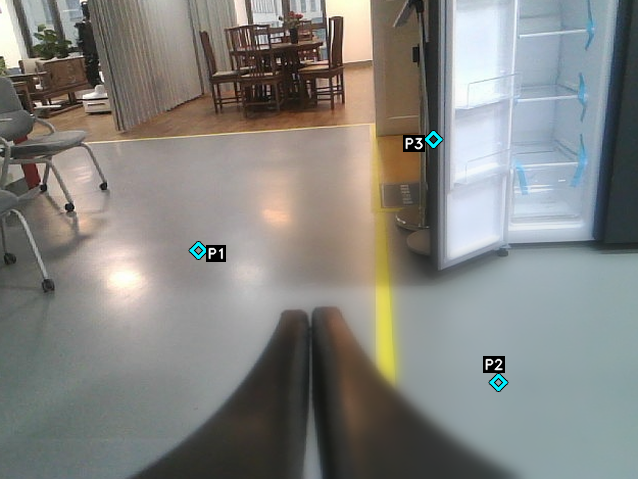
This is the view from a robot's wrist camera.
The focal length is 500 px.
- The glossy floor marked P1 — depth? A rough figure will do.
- 2.5 metres
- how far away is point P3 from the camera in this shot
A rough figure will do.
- 1.8 metres
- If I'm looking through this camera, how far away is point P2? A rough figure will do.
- 1.5 metres
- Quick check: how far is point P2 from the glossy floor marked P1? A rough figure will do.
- 1.6 metres
